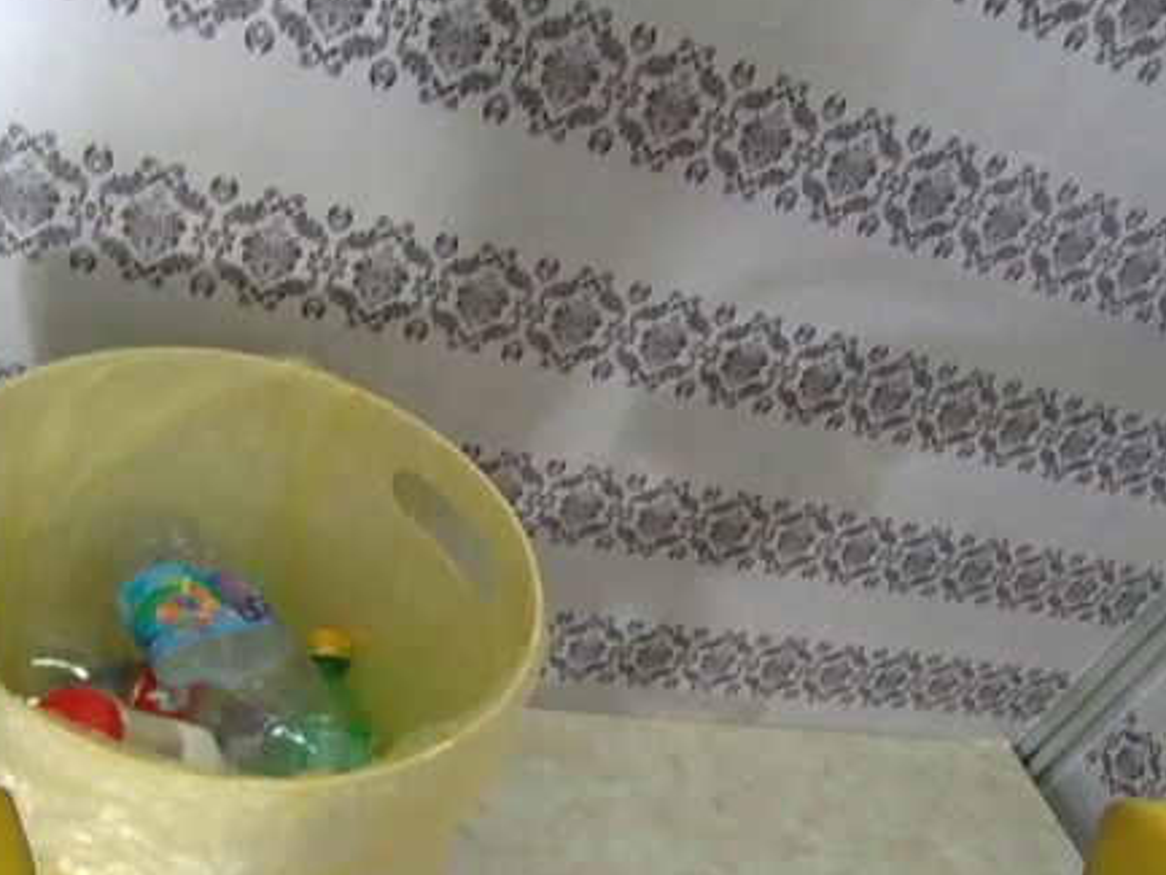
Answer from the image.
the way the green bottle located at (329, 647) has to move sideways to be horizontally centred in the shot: right.
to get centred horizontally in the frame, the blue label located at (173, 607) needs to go right.
